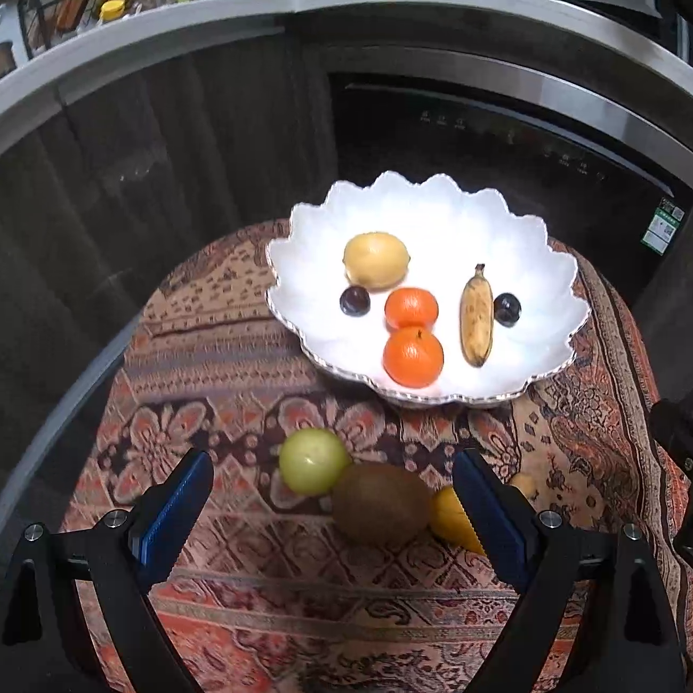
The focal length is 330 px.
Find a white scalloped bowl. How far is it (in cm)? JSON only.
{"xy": [450, 230], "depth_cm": 32.7}
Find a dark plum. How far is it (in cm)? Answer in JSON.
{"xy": [506, 306], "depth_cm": 26.3}
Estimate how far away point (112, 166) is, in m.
0.267
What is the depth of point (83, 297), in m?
0.322
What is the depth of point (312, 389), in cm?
26.8
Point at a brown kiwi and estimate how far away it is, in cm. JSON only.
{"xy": [382, 504], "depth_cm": 17.2}
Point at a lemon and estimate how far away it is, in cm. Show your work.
Location: (376, 258)
Opposite edges: (343, 260), (409, 260)
Span in the image = 409 - 343 = 66 px
Actual span ≈ 6.1 cm
Distance from the camera = focal length · actual span / span in the image = 330 · 6.1 / 66 = 30.5 cm
